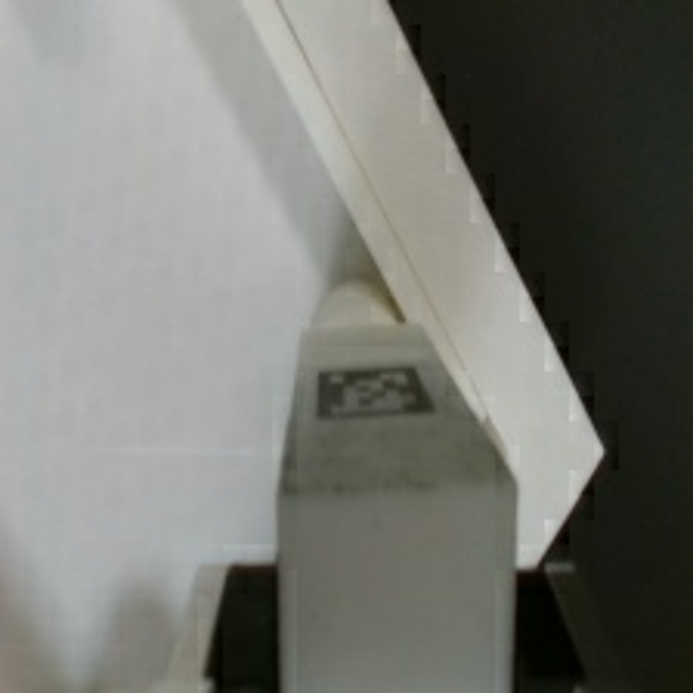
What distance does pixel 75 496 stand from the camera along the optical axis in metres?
0.155

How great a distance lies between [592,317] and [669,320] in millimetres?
25

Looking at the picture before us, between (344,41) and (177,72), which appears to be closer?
(344,41)

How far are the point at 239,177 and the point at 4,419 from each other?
8.5 cm

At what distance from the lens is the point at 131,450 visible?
0.154 meters

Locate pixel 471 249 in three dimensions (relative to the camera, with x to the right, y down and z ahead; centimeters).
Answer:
(3.2, -1.4, 12.8)

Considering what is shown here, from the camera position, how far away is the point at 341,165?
12.4 cm

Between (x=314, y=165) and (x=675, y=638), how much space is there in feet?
0.503

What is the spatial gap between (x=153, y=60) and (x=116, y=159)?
20 millimetres

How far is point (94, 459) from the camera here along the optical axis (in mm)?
154

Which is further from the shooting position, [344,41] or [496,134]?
[496,134]

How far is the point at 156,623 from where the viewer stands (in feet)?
0.525

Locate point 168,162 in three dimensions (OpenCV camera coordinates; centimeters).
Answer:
(-5.4, -3.0, 14.5)

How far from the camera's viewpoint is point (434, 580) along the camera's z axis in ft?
0.200

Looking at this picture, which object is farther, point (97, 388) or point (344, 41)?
point (97, 388)

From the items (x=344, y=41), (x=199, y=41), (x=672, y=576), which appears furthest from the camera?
(x=672, y=576)

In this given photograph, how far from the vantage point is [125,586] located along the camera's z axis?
158mm

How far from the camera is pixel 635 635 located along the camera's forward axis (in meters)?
0.168

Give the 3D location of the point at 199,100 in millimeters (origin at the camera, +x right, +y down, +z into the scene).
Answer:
(-44, -40, 143)

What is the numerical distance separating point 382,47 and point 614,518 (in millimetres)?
117

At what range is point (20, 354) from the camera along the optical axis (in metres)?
0.149

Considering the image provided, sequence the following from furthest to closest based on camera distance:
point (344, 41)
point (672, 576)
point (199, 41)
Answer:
point (672, 576), point (199, 41), point (344, 41)

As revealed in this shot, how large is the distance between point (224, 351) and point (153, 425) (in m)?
0.026
